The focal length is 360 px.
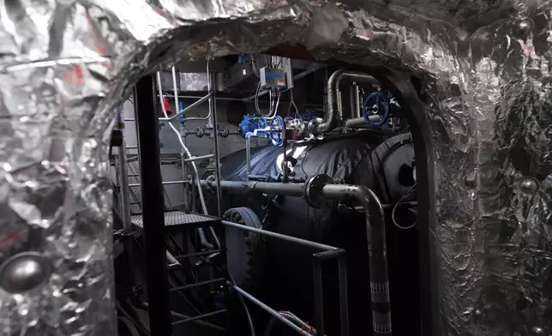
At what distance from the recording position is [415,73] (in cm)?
108

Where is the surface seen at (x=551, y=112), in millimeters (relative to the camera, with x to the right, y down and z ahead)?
(831, -167, 1086)

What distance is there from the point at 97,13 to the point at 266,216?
2071mm

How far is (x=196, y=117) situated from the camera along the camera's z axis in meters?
4.20

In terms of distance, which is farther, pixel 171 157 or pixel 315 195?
pixel 171 157

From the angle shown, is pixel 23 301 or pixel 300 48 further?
pixel 300 48

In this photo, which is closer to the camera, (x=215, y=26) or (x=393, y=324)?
(x=215, y=26)

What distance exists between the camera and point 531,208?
1.11m

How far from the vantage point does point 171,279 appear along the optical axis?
2846 millimetres

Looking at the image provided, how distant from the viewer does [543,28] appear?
3.59 feet

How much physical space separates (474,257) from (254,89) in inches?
140

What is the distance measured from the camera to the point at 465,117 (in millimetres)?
1103

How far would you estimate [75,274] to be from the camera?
24.2 inches

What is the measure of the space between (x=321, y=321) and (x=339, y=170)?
0.88 m

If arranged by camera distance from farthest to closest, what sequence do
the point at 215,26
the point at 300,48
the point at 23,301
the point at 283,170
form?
the point at 283,170 > the point at 300,48 > the point at 215,26 > the point at 23,301

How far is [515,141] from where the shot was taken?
1.12 meters

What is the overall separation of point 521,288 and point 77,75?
4.32 feet

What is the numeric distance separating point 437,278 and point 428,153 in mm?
397

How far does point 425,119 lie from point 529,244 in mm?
501

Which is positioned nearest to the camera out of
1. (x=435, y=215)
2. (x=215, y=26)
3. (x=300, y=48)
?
(x=215, y=26)

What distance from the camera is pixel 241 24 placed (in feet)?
2.67

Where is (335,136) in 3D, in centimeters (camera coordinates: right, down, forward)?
(41, -22, 250)

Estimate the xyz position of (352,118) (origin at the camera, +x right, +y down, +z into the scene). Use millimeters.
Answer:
(585, -376, 2746)
